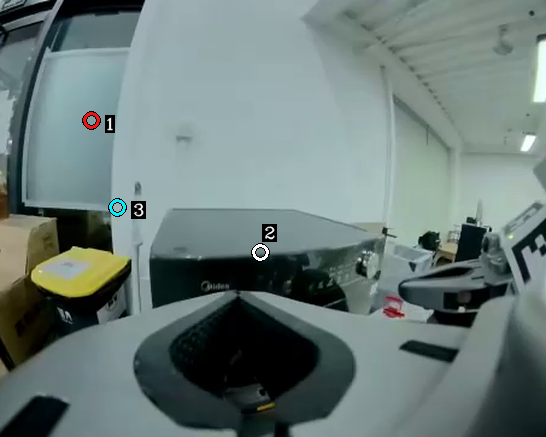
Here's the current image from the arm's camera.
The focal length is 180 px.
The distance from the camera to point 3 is 28.6 inches.
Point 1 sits 29.9 inches from the camera.
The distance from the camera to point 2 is 12.1 inches.
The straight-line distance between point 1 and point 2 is 59.1 inches.
